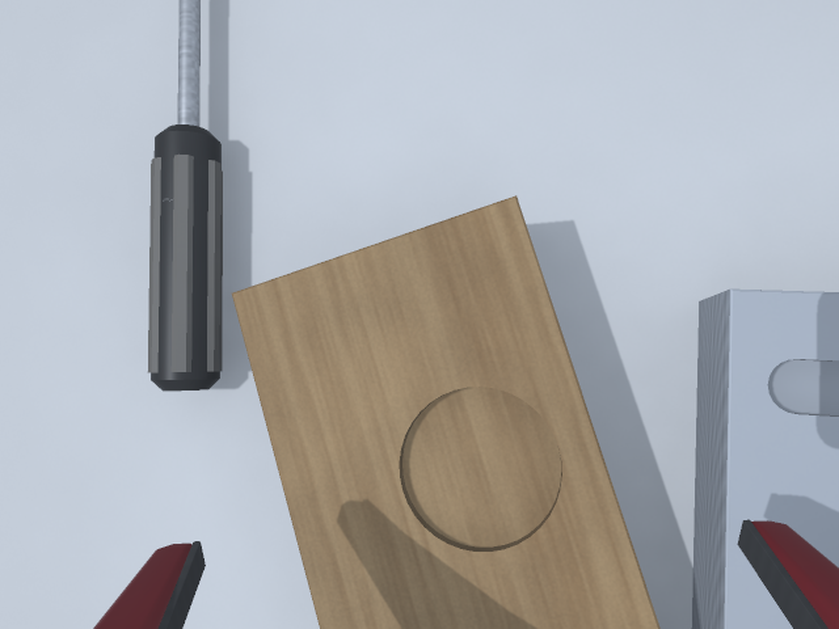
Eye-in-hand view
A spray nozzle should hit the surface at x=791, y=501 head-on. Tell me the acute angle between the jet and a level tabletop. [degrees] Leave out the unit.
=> 90
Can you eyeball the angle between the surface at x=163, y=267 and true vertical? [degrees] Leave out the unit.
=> 83
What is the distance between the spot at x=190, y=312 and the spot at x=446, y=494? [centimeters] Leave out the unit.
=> 8
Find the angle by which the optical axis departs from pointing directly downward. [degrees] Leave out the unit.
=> 11
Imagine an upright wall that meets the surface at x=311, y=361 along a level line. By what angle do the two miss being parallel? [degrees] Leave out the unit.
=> 90
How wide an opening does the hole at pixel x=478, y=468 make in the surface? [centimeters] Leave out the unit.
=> 4
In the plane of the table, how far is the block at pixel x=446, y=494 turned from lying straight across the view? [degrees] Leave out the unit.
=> 73
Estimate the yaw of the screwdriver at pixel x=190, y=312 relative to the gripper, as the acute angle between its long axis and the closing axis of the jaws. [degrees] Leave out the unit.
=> 89
